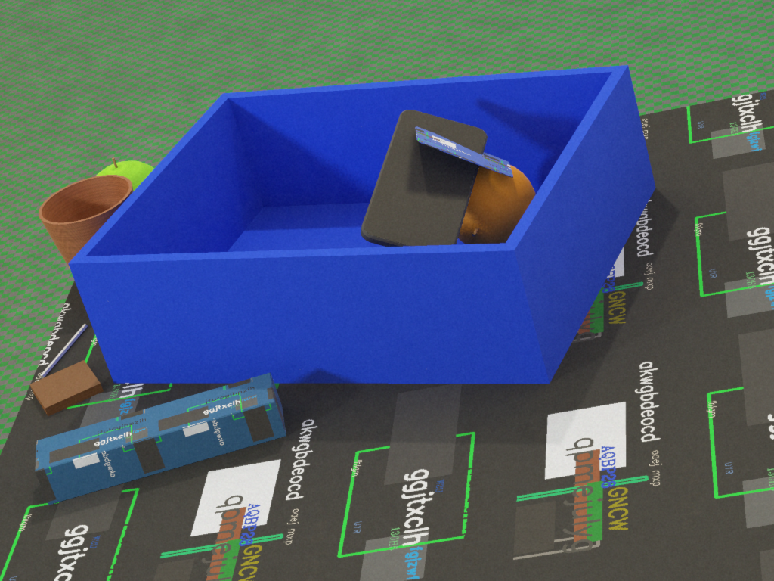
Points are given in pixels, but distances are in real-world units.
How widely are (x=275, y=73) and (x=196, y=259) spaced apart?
8.625 feet

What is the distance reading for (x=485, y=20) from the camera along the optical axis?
13.983ft

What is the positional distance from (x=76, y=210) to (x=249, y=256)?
34.9 cm

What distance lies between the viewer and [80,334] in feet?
6.264

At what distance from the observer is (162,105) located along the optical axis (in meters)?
4.317

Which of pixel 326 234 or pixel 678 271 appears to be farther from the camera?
pixel 326 234

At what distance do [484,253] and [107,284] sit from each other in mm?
345

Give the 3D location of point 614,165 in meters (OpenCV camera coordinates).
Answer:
(0.190, -0.104, 1.780)

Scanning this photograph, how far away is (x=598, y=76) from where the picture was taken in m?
1.817

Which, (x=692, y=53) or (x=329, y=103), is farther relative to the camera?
(x=692, y=53)

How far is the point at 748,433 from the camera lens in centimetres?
151.9

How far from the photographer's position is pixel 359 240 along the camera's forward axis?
1.924 metres

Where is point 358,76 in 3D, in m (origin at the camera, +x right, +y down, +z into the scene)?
(-0.055, -0.418, 4.182)

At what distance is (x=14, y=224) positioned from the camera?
400.5 centimetres

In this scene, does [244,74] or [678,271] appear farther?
[244,74]

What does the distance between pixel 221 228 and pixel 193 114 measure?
230.1cm

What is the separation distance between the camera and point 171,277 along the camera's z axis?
1.729m
